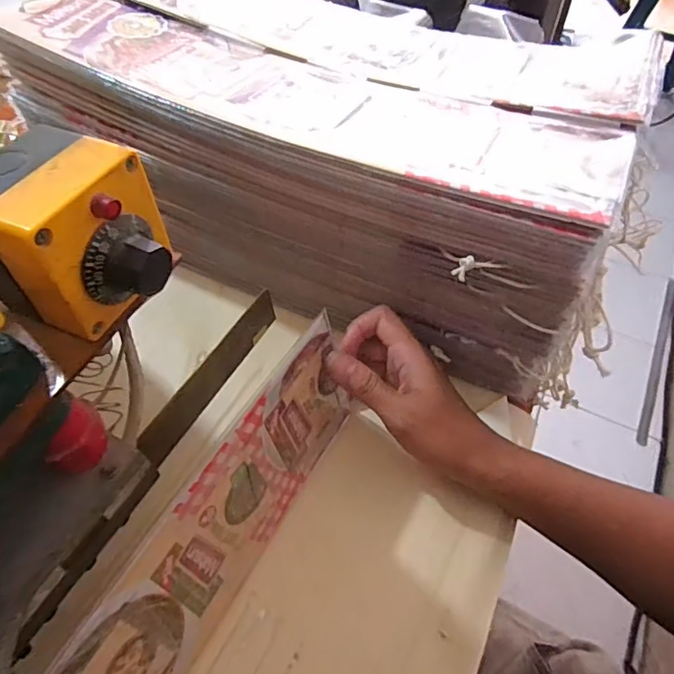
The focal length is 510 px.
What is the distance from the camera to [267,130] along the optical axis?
1.223ft

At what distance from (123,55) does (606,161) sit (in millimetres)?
402

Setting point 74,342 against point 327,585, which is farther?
point 327,585

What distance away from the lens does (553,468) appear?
39.1 cm

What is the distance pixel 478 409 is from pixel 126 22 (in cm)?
49.5

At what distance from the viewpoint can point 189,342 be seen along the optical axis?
519mm

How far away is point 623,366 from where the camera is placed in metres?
1.516

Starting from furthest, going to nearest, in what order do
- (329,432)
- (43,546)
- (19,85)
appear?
(19,85) > (329,432) > (43,546)

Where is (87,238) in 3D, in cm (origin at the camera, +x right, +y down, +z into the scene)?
(-11.5, -4.6, 23.1)

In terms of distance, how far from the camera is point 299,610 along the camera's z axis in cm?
37.7

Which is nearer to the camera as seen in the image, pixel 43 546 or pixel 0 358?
pixel 0 358

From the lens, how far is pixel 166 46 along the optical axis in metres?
0.443

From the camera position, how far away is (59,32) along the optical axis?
17.37 inches

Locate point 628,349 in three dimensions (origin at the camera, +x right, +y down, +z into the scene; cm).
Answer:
(85.5, 3.2, 151.2)

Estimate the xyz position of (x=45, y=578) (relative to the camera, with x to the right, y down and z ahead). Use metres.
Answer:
(-0.152, 0.125, 0.278)

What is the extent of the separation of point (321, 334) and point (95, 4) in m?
0.415

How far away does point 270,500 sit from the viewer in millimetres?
390

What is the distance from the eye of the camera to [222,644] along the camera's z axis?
36.9 cm

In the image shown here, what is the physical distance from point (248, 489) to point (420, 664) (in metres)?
0.164

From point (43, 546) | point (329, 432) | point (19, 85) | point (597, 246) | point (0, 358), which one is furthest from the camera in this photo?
point (19, 85)

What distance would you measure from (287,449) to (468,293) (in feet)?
0.584

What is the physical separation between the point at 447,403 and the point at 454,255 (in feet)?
0.361

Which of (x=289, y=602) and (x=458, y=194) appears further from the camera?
(x=289, y=602)
